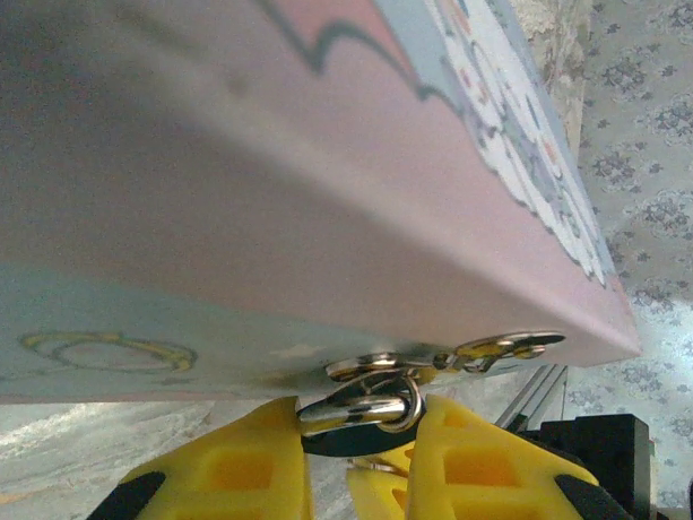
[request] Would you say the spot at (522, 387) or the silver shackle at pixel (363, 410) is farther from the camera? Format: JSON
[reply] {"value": "spot at (522, 387)"}
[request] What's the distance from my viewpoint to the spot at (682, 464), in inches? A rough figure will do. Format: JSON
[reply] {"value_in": 22}
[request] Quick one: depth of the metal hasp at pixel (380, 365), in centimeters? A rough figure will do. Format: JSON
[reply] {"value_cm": 8}
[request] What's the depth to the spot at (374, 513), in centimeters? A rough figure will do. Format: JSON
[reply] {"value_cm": 12}
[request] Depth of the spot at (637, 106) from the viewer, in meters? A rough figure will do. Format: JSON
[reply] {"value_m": 0.53}
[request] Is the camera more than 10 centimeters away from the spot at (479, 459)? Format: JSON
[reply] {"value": false}
